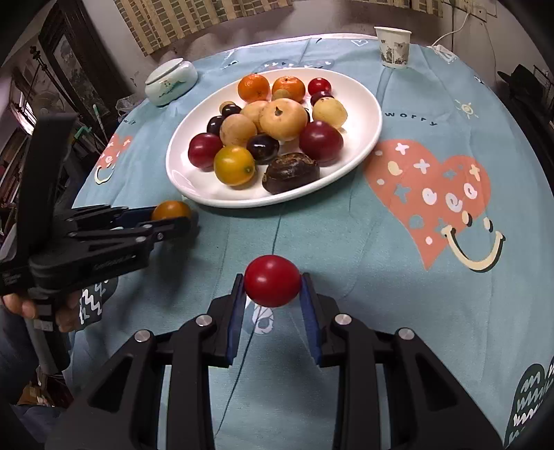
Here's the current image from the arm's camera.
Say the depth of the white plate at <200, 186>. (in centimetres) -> Around 21.3 centimetres
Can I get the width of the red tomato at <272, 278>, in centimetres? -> Around 3.0 centimetres
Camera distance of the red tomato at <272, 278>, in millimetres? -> Around 106 millimetres
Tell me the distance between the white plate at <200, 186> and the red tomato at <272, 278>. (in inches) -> Around 5.8 inches
